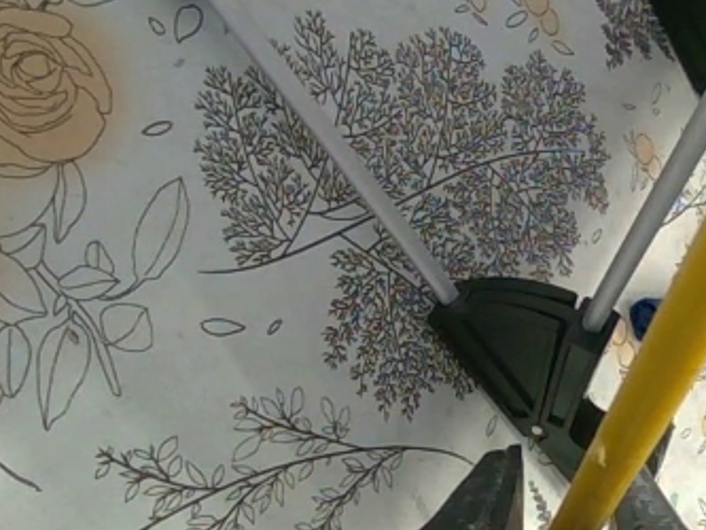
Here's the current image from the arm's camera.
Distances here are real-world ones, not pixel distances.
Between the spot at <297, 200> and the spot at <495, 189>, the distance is 6 centimetres.
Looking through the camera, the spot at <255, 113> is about 19 centimetres away.
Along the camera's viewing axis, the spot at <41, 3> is 17 centimetres out.
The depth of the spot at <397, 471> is 20 centimetres.
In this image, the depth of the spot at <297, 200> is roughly 20 centimetres.
